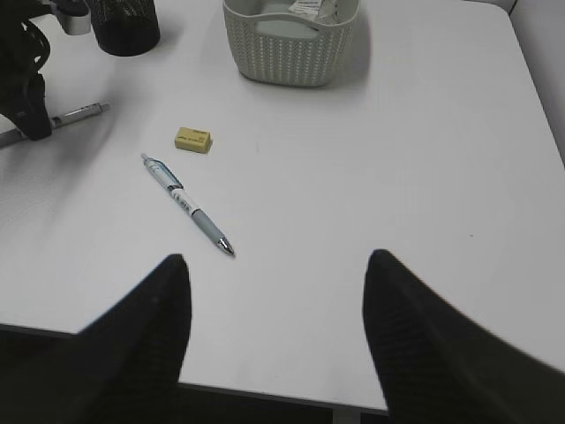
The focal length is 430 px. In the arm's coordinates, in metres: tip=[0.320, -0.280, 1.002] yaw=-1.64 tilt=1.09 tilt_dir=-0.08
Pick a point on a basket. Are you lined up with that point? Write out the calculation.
Basket: pixel (291, 49)
Going straight down, the gripper lands: below the picture
Offset right in the picture ≈ 0.023 m
Offset up in the picture ≈ 0.350 m
Picture right, in the arm's axes = (cos(yaw), sin(yaw)) = (cos(-1.64), sin(-1.64)) = (-0.069, -0.998)
Picture up, in the arm's axes = (-sin(yaw), cos(yaw)) = (0.998, -0.069)
Move = offset right × picture right + offset up × picture up = 0.023 × (-0.069, -0.998) + 0.350 × (0.998, -0.069) = (0.348, -0.047) m
Target = tip + move = (0.320, -0.280) + (0.348, -0.047) = (0.668, -0.327) m
Distance to move = √(0.348² + (-0.047)²) = 0.351 m
Lined up (within 0.02 m)? 0.351 ≥ 0.02, so no
